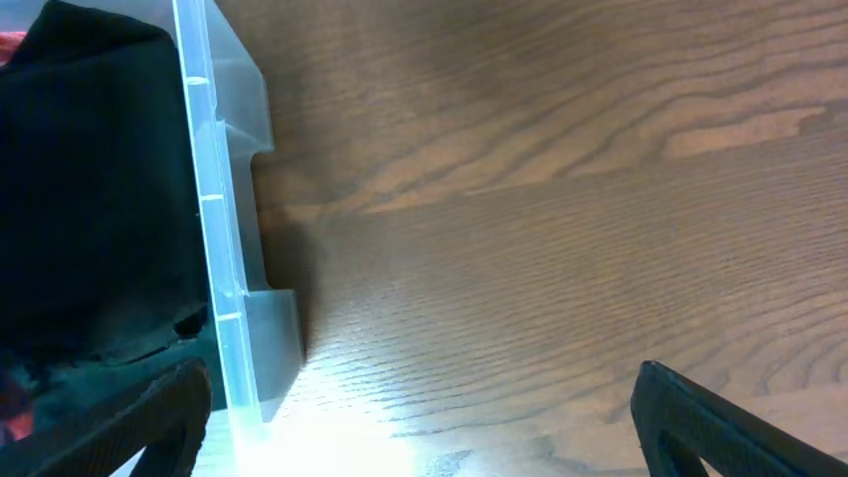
The distance from the gripper fingertips to the black garment at (104, 264) is what? Use mm.
=> 233 mm
Would you say the container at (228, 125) is left or right of the gripper?
=> Left
How far above or below the gripper's pointing line is the container in the wrist camera image? Use mm.
=> Up by 34 mm
Robot, how far forward along the gripper's pointing direction is the container from your fingertips? Use mm.
=> 138 mm
